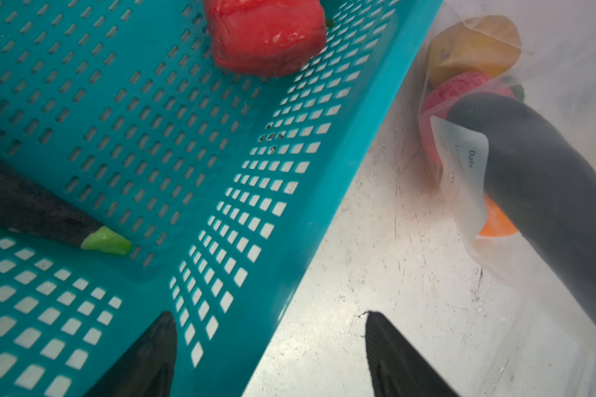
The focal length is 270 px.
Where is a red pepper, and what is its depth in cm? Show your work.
Location: (264, 10)
Opposite edges: (208, 29), (322, 8)
Size in the image = sqrt((322 - 208)^2 + (29 - 8)^2) = 116 px
Real size: about 7.1 cm
Depth = focal length * real size / size in the image = 270 * 7.1 / 116 = 16.5 cm
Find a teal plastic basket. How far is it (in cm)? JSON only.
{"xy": [57, 42], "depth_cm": 17.0}
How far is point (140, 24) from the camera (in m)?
0.18
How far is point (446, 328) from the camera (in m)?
0.25
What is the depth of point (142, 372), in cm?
7.0
